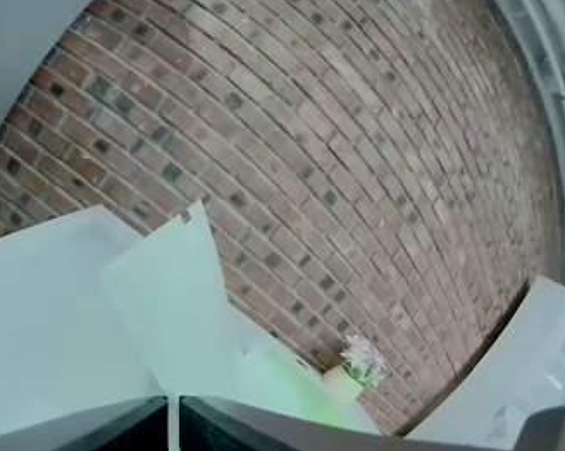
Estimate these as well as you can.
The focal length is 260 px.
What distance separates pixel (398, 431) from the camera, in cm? about 125.6 cm
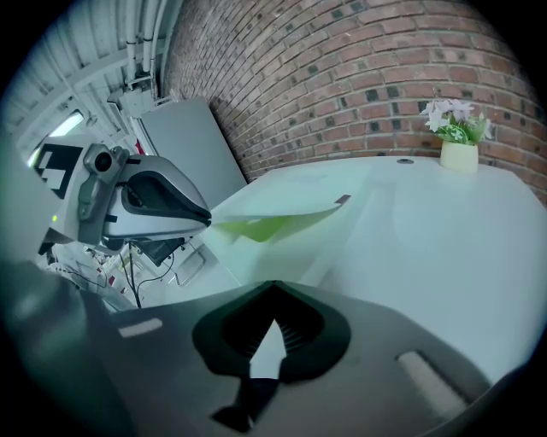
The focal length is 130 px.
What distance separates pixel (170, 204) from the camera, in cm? about 11.8 cm
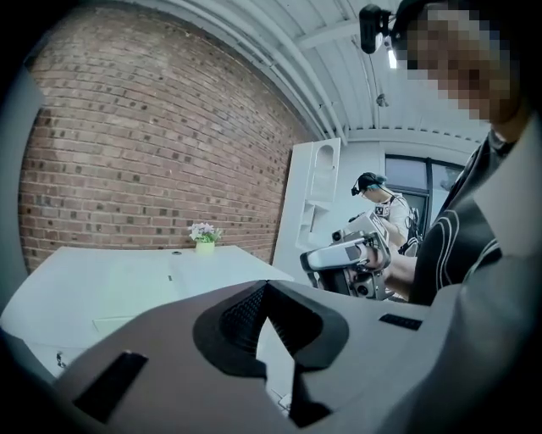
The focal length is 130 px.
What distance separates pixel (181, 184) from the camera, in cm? about 71.0 cm
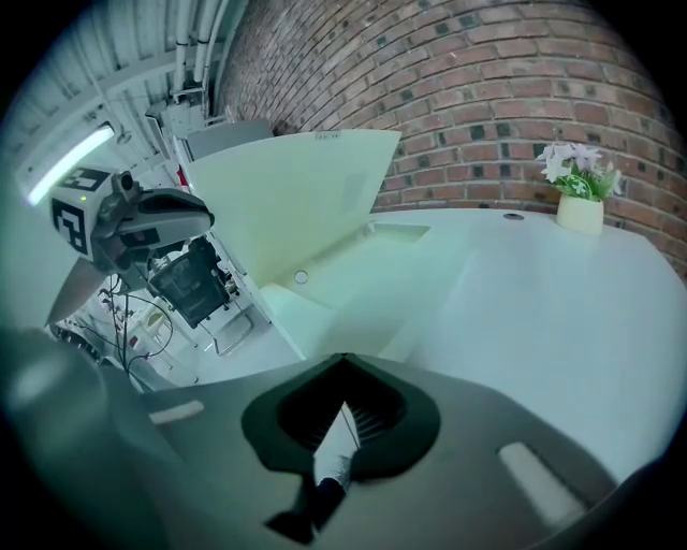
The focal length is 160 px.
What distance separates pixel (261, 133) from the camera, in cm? about 72.9 cm
